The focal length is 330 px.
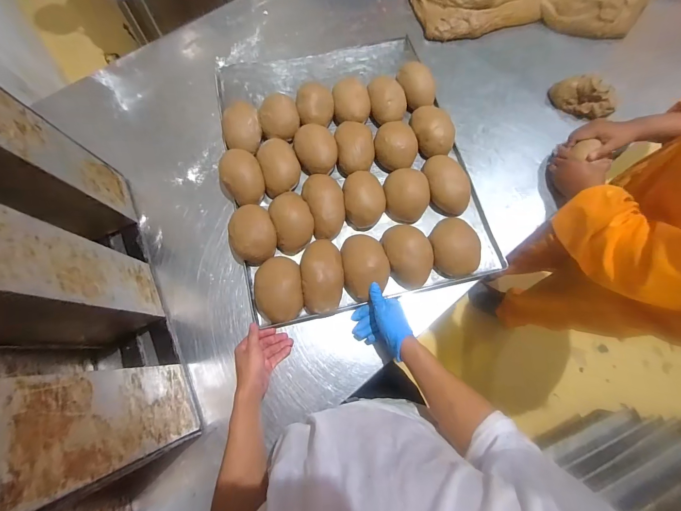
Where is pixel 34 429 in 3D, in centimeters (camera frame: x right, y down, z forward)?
(-30.5, 17.3, 32.4)

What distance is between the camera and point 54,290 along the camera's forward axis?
16.84 inches

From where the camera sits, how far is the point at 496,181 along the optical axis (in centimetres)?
78.5

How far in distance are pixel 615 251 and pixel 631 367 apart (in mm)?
1346

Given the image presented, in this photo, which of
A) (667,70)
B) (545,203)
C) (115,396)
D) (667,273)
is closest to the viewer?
(115,396)

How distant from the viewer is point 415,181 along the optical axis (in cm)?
73.0

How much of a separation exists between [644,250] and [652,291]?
0.069 meters

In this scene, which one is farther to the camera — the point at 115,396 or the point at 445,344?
the point at 445,344

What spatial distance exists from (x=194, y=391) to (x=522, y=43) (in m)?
1.232

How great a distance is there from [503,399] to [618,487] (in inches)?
22.46

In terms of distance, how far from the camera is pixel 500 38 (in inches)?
36.89

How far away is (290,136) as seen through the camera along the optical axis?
2.564 ft

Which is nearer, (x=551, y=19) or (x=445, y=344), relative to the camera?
(x=551, y=19)

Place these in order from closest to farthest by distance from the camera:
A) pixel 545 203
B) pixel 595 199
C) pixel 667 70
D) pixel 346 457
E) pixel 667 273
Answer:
pixel 346 457
pixel 667 273
pixel 595 199
pixel 545 203
pixel 667 70

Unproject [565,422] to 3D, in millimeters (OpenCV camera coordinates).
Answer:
(983, 727, 1420)

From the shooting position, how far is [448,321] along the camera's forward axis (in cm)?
156.8

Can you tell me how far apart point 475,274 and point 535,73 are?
63.7 centimetres

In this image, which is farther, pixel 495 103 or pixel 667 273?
pixel 495 103

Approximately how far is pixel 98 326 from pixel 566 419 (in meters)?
1.758

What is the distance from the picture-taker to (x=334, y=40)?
95.2cm

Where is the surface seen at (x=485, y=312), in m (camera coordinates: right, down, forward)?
(0.697, 0.272, 1.569)

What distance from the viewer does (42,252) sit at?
0.439 metres

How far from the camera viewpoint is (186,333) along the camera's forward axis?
666mm
